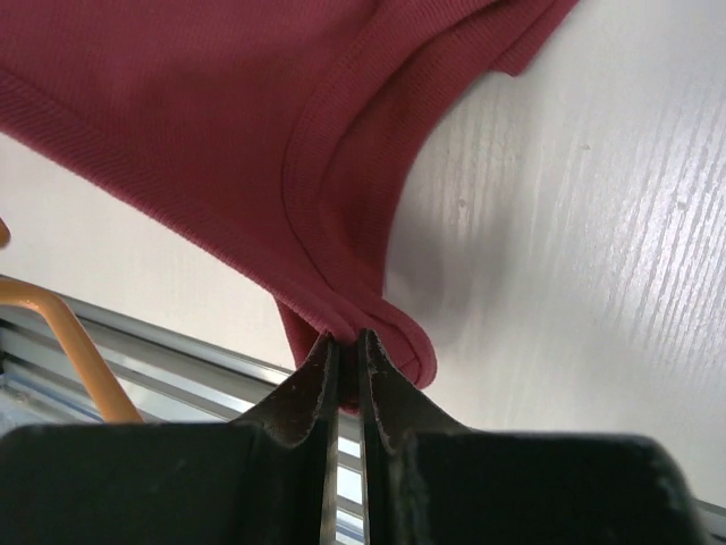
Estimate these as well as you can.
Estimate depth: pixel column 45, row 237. 31.0 centimetres
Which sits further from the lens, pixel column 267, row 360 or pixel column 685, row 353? Pixel column 267, row 360
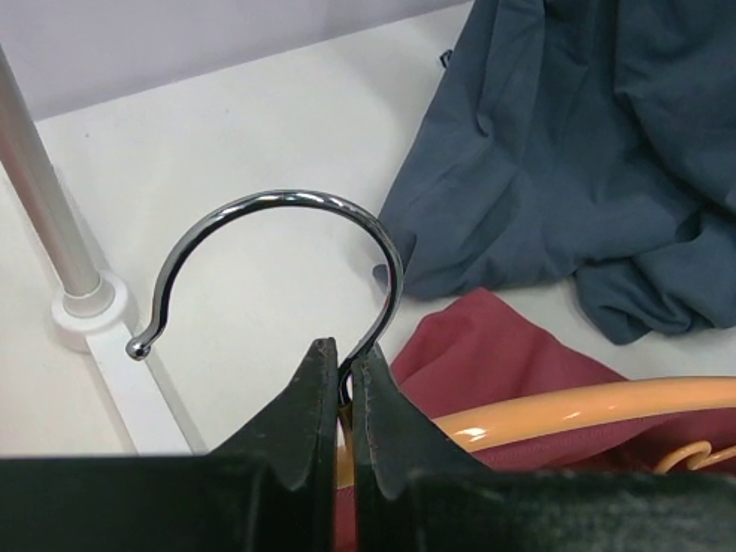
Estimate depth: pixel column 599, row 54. 49.2 centimetres
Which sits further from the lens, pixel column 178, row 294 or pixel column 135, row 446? Pixel column 178, row 294
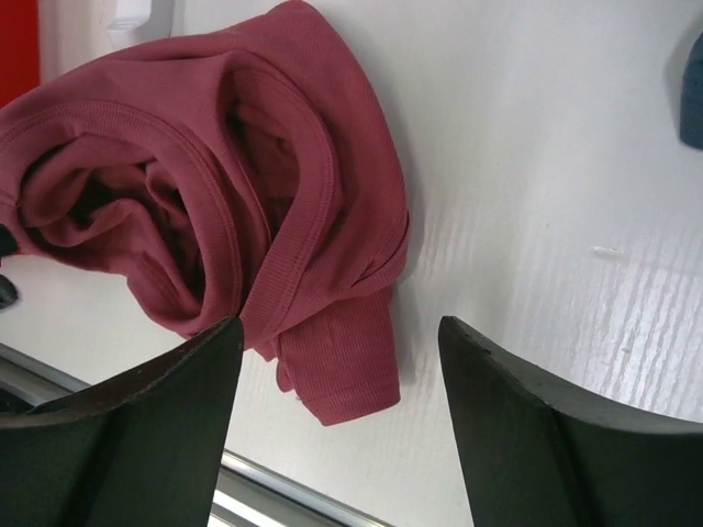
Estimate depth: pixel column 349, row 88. 21.2 centimetres
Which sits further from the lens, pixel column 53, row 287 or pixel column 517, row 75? Pixel column 53, row 287
